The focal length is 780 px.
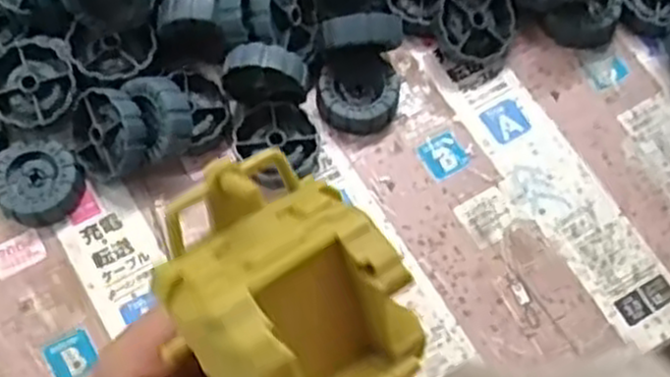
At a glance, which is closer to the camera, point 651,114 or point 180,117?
point 180,117

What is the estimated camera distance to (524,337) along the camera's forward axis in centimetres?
33.8

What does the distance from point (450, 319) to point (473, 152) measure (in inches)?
3.31

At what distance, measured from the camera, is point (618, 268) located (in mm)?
353

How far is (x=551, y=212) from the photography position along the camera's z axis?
1.195 ft

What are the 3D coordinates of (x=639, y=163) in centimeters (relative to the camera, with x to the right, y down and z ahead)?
(14.4, -1.1, 37.5)

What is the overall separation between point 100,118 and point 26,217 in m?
0.055

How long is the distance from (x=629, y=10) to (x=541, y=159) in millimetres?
93

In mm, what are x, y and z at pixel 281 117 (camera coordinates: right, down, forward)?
(-25, -32, 371)

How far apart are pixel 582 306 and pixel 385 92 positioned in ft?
0.439

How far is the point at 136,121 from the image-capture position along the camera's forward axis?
0.343m

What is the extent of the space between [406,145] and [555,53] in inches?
3.60

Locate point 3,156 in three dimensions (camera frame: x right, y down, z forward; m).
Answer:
(-0.149, -0.013, 0.354)

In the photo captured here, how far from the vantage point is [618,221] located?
1.191 ft

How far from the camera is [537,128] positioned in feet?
1.256

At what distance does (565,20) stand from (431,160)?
9.7cm

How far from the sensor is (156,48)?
1.221 feet

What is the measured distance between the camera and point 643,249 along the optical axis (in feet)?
1.170

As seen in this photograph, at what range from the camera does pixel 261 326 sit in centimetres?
16.9

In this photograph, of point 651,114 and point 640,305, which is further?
point 651,114
